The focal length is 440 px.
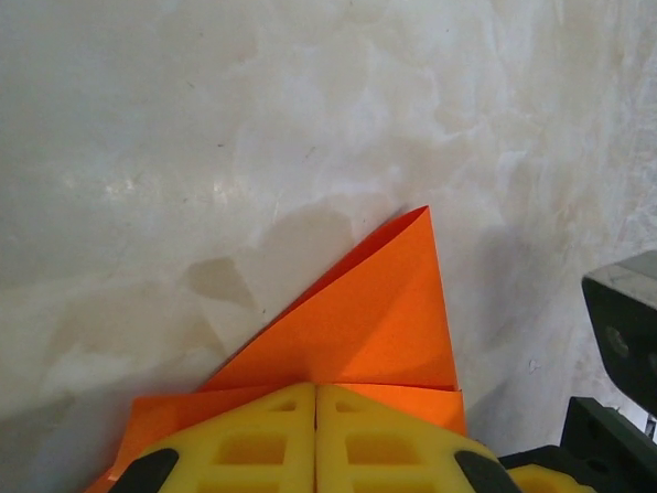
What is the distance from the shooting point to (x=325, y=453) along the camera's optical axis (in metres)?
0.064

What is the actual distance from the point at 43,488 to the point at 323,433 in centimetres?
4.1

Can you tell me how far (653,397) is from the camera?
0.126 metres

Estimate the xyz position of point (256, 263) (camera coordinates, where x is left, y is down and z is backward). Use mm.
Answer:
(13, 3, -79)

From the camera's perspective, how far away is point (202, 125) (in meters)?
0.067

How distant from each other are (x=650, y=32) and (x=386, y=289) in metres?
0.256

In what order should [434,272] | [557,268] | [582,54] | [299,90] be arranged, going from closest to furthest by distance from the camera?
1. [299,90]
2. [434,272]
3. [582,54]
4. [557,268]

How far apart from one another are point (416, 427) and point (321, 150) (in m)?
0.053

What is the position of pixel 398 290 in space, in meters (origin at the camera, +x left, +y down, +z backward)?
(-0.017, 0.011, -0.105)

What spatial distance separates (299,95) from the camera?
0.080 m

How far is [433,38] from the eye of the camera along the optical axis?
10.6 cm

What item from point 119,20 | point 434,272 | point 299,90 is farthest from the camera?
point 434,272

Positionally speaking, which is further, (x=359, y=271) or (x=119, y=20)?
(x=359, y=271)

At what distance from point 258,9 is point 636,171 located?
11.54 inches

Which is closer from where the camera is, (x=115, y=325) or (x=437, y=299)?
(x=115, y=325)

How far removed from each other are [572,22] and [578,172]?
0.064 meters

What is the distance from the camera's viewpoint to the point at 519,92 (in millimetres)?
143

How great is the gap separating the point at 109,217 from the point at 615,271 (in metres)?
0.136

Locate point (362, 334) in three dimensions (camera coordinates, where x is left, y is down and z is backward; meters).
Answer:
(-0.008, 0.020, -0.099)

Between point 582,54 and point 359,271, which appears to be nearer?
point 359,271

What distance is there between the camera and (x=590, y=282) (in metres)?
0.133

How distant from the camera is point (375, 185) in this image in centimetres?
10.0

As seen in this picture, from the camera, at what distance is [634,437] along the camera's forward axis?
0.147m
